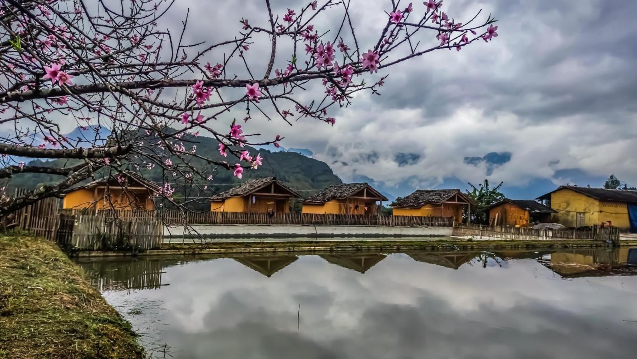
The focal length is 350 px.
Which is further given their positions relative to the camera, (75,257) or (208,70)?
(75,257)

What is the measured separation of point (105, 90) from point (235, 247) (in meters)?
13.3

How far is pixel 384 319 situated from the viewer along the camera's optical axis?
6.40m

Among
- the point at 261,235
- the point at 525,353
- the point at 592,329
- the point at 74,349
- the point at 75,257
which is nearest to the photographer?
the point at 74,349

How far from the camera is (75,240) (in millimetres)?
11984

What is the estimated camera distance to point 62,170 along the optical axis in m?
3.68

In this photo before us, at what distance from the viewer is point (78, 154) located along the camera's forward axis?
229 centimetres

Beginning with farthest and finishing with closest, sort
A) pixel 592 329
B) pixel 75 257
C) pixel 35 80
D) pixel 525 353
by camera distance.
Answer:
pixel 75 257 > pixel 592 329 > pixel 525 353 > pixel 35 80

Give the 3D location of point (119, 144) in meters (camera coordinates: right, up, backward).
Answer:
(-1.17, 0.20, -2.06)

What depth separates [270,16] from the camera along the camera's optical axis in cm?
265

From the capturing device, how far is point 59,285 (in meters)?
5.28

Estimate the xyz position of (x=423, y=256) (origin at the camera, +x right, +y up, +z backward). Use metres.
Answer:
(4.88, -3.56, -16.30)

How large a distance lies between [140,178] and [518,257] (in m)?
18.0

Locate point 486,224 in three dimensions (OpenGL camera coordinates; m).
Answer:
(18.75, -4.99, -39.09)

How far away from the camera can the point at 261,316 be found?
6.38 m

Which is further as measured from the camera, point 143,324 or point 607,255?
point 607,255

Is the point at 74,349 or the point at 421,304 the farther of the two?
the point at 421,304

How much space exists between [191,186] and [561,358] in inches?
223

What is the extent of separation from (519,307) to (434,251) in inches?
418

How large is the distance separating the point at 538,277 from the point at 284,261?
869cm

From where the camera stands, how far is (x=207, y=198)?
3.82m

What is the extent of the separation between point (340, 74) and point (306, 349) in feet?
13.6

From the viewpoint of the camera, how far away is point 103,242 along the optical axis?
12.6 m
